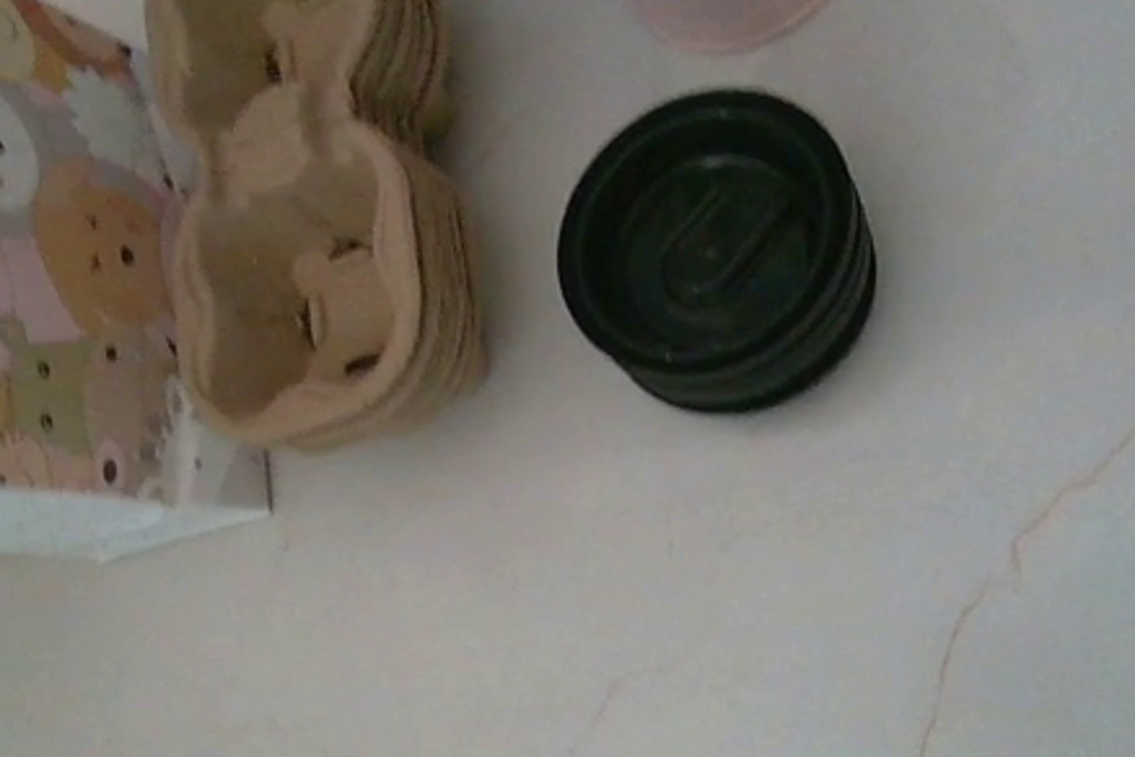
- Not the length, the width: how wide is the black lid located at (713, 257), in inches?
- roughly 3.5 inches
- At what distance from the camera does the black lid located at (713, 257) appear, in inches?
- roughly 12.3 inches
